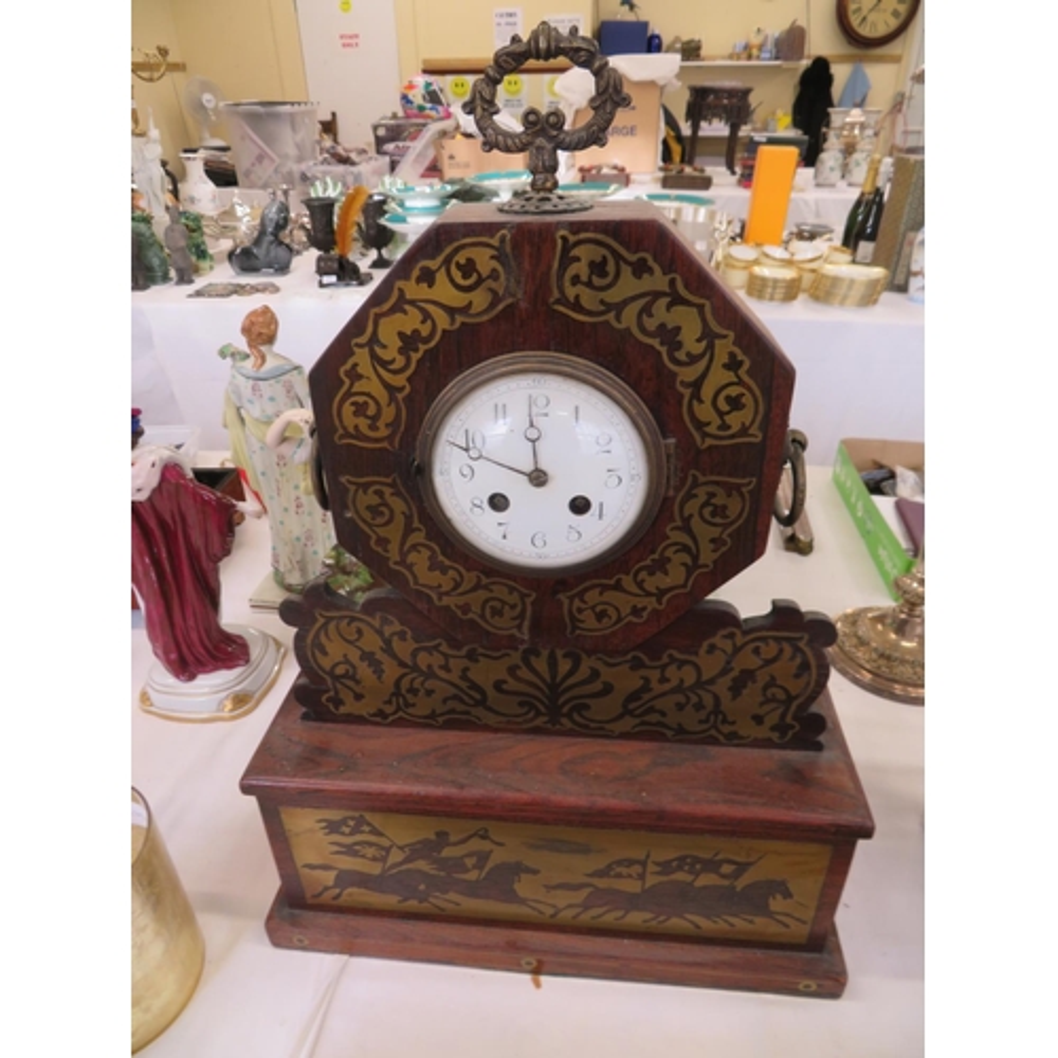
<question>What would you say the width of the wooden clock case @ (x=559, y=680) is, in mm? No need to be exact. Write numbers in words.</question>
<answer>two hundred eighty-nine millimetres</answer>
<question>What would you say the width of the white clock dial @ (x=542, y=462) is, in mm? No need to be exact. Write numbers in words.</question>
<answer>one hundred nineteen millimetres</answer>
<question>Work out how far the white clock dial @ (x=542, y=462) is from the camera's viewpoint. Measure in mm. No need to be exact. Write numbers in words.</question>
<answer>four hundred ninety-one millimetres</answer>
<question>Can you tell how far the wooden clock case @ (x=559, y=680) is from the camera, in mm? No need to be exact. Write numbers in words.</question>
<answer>five hundred fifty millimetres</answer>
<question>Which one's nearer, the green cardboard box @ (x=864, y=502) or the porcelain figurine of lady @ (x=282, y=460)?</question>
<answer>the porcelain figurine of lady</answer>
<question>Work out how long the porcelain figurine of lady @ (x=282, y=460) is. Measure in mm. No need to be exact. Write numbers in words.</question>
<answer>two hundred five millimetres</answer>
